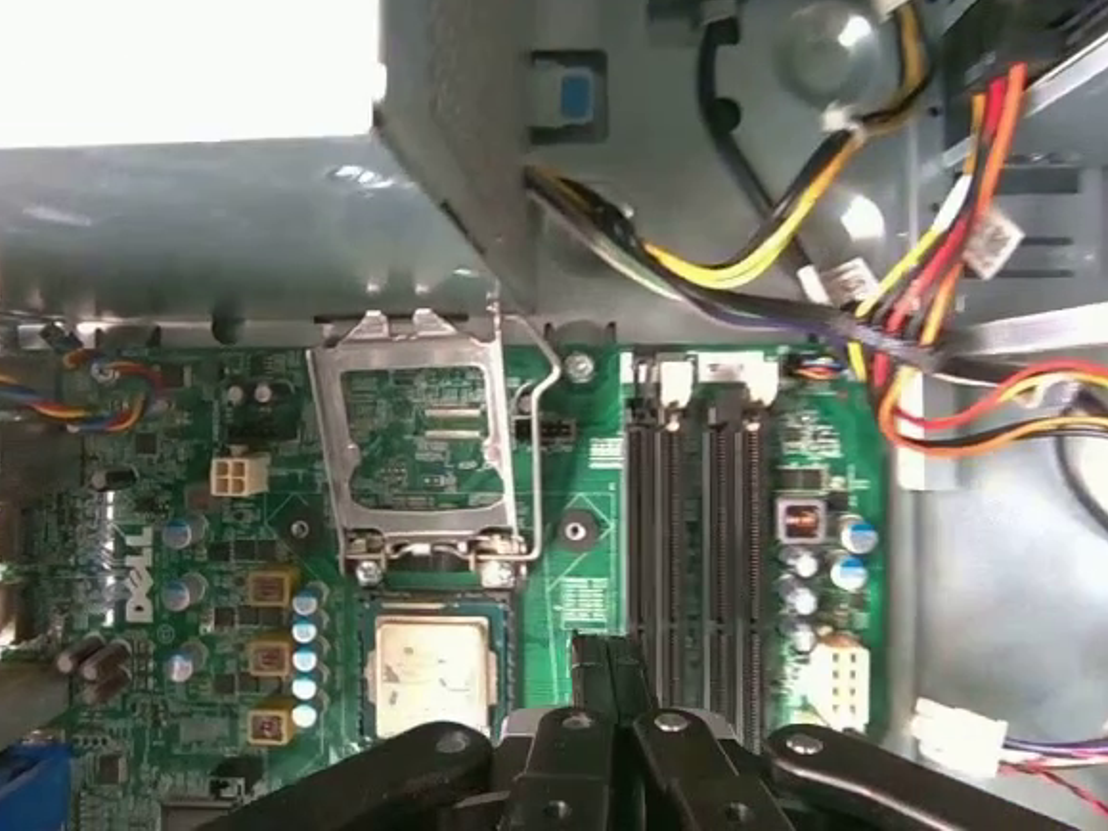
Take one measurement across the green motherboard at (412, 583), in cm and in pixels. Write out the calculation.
Physical span ≈ 23.3 cm
Endpoints: (30, 594), (883, 571)
Span in the image = √((883 - 30)² + (594 - 571)²) = 853 px
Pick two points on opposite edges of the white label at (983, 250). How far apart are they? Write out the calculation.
Physical span ≈ 1.4 cm
Endpoints: (970, 267), (1007, 221)
Span in the image = √((1007 - 970)² + (267 - 221)²) = 59 px
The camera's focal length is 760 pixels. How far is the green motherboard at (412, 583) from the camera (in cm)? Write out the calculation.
Depth = focal length × physical span / span in the image = 760 × 23.3 / 853 = 20.8 cm
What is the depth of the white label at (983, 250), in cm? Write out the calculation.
Depth = focal length × physical span / span in the image = 760 × 1.4 / 59 = 18.0 cm
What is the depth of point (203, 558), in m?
0.21
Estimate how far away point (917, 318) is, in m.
0.16
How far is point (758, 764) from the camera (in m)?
0.10
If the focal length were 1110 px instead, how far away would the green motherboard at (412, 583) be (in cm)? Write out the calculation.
Depth = focal length × physical span / span in the image = 1110 × 23.3 / 853 = 30.3 cm
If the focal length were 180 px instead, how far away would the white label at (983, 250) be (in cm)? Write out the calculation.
Depth = focal length × physical span / span in the image = 180 × 1.4 / 59 = 4.3 cm
